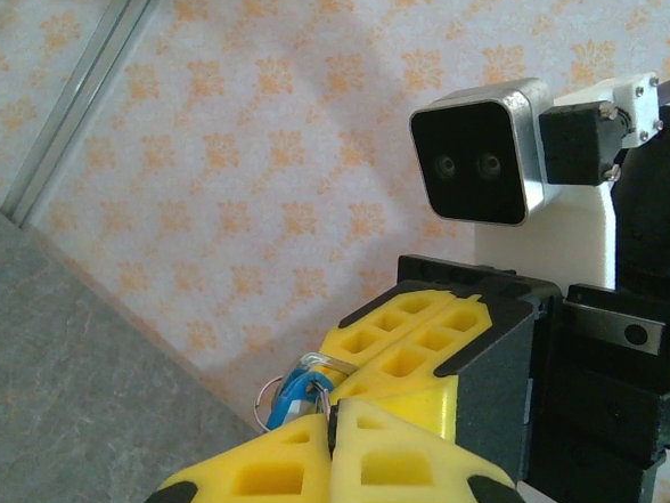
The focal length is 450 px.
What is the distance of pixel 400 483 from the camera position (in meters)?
0.072

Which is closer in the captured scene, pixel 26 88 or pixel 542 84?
pixel 542 84

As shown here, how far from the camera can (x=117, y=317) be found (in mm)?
646

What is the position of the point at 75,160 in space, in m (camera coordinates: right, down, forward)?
(-0.385, -0.135, 0.656)

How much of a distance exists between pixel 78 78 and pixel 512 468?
2.226 feet

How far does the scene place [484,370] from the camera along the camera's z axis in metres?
0.115

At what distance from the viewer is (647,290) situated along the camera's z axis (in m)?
0.194

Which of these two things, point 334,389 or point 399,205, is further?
point 399,205

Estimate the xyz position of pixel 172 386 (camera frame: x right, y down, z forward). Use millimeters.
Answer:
(-228, 189, 619)

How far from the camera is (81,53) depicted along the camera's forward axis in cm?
57.9

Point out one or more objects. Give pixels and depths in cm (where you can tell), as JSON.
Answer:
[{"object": "keyring", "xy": [268, 386]}, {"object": "key", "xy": [299, 398], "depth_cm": 10.8}]

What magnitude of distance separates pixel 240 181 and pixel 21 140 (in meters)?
0.304

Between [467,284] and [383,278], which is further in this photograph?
[383,278]

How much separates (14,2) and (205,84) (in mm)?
213

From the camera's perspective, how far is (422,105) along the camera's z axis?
0.556m

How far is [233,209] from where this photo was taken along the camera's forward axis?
634 mm

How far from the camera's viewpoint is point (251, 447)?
0.073 metres

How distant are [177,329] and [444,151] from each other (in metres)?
0.631
